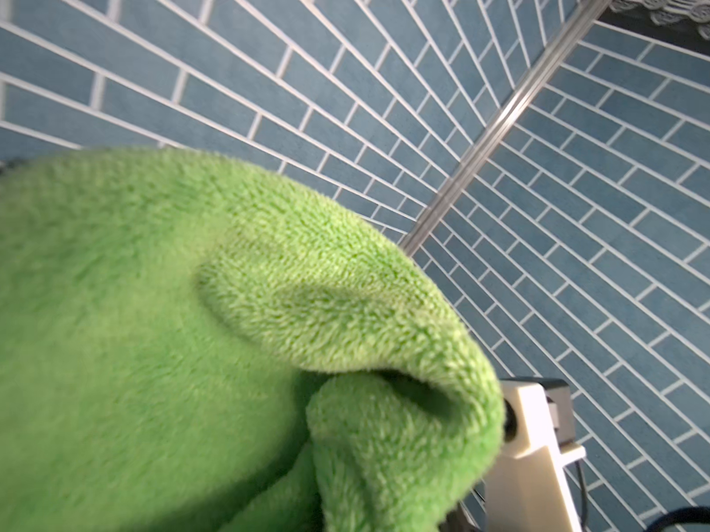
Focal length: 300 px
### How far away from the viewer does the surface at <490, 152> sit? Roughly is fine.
About 70 centimetres.

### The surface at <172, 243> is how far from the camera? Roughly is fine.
Its depth is about 5 centimetres.

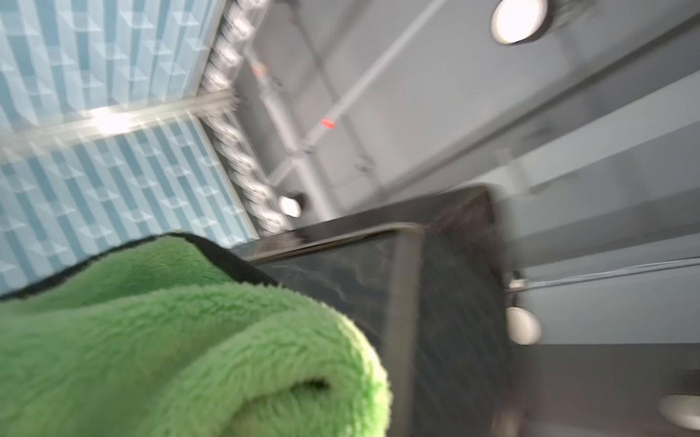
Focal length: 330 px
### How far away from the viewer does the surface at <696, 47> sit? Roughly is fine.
About 168 centimetres.

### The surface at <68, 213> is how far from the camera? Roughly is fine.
Its depth is about 56 centimetres.

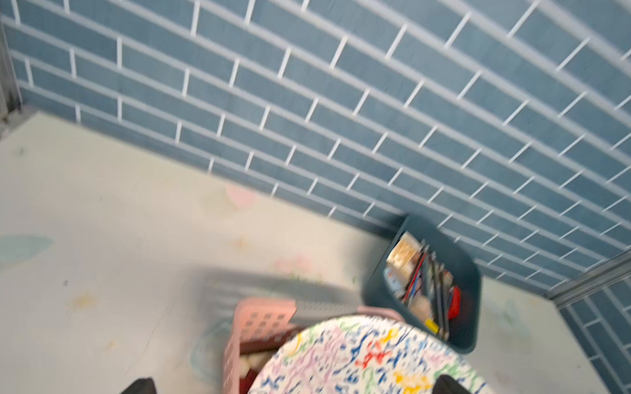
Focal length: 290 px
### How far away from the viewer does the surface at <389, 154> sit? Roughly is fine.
About 48 centimetres.

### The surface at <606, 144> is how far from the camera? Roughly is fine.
Its depth is about 49 centimetres.

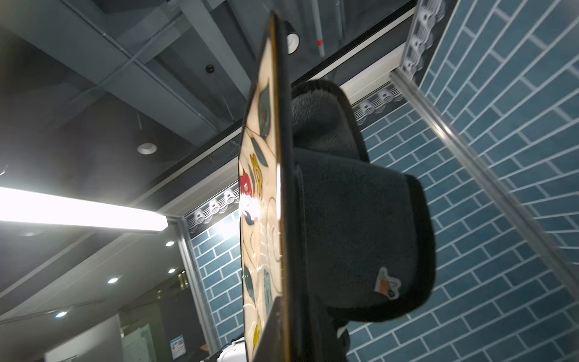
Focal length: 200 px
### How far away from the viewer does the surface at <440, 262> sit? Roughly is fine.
About 59 centimetres.

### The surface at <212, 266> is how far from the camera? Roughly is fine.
Its depth is about 76 centimetres.

